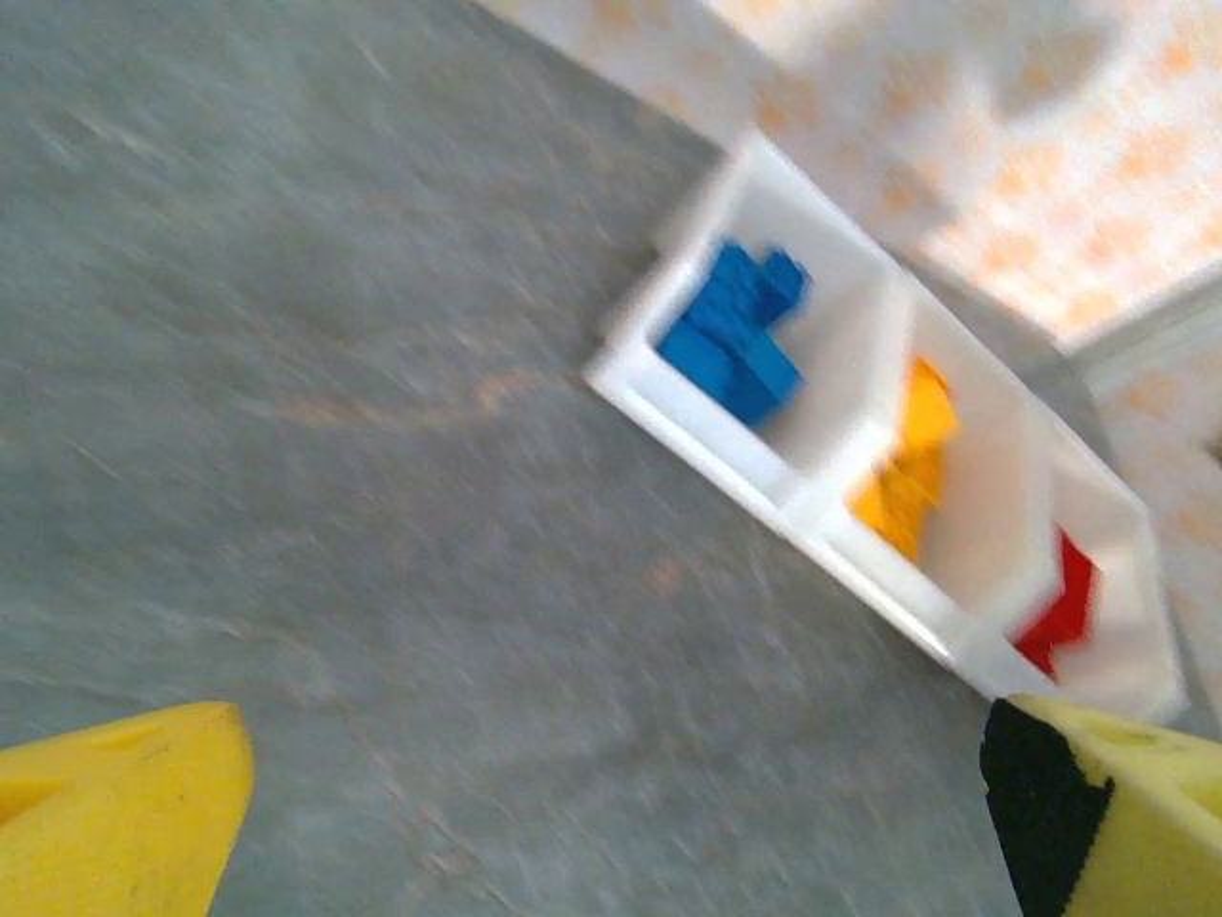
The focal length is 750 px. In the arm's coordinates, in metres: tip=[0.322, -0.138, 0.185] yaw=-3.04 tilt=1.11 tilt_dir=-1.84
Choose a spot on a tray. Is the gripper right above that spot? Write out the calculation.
Tray: pixel (707, 430)
Where the gripper would land: (267, 832)
Offset right in the image: about 0.145 m
Offset up in the image: about 0.167 m
Image right, in the arm's axes = (cos(yaw), sin(yaw)) = (cos(-3.04), sin(-3.04)) = (-0.995, -0.101)
Image up, in the arm's axes = (-sin(yaw), cos(yaw)) = (0.101, -0.995)
Move = offset right * image right + offset up * image up = 0.145 * (-0.995, -0.101) + 0.167 * (0.101, -0.995) = (-0.127, -0.181) m
Goal = tip + move = (0.322, -0.138) + (-0.127, -0.181) = (0.195, -0.319) m
Distance to move = sqrt((-0.127)^2 + (-0.181)^2) = 0.221 m
Lined up (within 0.02 m)? 0.221 >= 0.02, so no
